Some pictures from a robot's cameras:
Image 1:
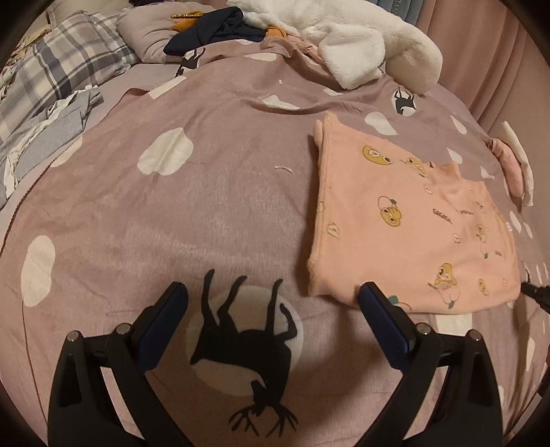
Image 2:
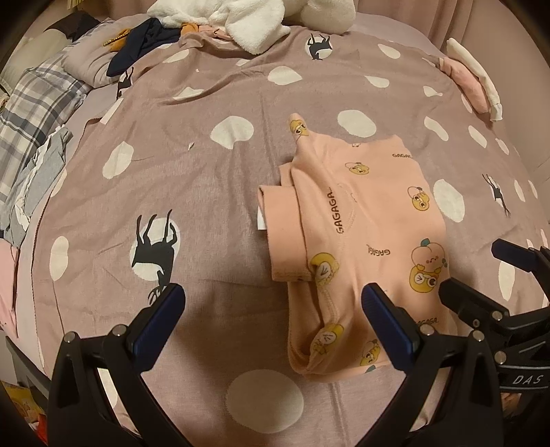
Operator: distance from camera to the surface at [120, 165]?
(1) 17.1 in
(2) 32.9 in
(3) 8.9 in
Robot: (3)
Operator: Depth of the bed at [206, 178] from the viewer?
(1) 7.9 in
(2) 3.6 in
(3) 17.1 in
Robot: (1)
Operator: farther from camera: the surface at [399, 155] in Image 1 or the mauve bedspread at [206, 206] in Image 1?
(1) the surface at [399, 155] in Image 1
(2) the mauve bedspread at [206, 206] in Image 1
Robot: (1)
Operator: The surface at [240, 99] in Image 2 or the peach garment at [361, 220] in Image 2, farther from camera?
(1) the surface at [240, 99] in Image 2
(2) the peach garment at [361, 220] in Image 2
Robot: (1)
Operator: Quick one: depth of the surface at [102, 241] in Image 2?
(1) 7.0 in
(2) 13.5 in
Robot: (1)
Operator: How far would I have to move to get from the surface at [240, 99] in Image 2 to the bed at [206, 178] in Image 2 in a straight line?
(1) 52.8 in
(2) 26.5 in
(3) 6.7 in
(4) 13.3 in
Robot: (3)
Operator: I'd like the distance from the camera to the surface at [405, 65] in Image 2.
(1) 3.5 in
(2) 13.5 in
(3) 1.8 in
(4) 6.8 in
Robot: (2)
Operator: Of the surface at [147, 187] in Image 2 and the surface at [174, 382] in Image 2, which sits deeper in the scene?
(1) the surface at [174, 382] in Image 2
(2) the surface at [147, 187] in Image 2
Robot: (2)
